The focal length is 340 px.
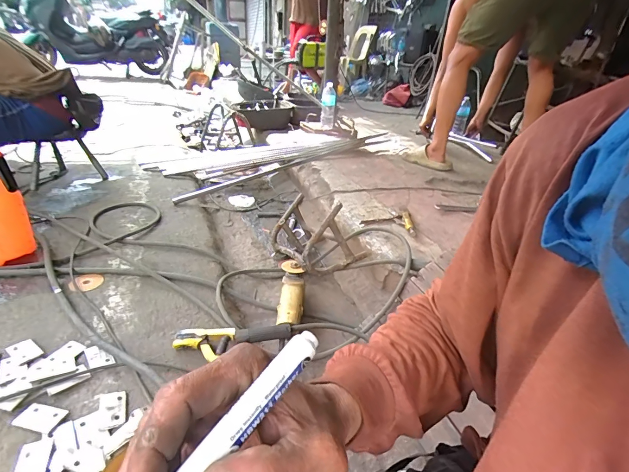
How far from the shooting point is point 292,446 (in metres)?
0.157

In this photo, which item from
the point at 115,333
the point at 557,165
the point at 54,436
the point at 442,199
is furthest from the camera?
the point at 442,199

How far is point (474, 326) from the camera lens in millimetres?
280

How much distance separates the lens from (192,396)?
15.7 cm

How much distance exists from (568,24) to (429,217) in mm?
1179

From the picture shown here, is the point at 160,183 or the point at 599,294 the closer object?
the point at 599,294

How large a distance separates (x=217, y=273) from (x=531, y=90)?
1.824 metres

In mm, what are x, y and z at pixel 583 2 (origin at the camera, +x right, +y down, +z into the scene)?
(1172, -1016, 1476)

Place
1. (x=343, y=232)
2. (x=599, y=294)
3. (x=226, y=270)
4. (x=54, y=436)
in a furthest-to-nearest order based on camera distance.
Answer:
(x=343, y=232) > (x=226, y=270) > (x=54, y=436) > (x=599, y=294)

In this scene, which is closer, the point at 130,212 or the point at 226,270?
the point at 226,270

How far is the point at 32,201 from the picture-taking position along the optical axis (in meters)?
1.210

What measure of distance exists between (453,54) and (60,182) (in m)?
1.870

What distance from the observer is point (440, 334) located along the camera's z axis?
0.315 m

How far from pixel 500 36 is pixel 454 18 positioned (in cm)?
34.9

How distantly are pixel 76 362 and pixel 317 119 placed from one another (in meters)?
1.930

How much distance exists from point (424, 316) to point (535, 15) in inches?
70.00

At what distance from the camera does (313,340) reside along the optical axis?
18.9cm

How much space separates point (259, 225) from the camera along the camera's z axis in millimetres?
1368

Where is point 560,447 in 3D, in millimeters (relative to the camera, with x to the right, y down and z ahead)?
(139, 119, 191)

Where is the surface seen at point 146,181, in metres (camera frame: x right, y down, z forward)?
(-0.746, -0.242, 1.507)

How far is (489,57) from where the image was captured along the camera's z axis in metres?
2.206

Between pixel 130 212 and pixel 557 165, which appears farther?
pixel 130 212

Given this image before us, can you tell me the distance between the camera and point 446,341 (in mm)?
312
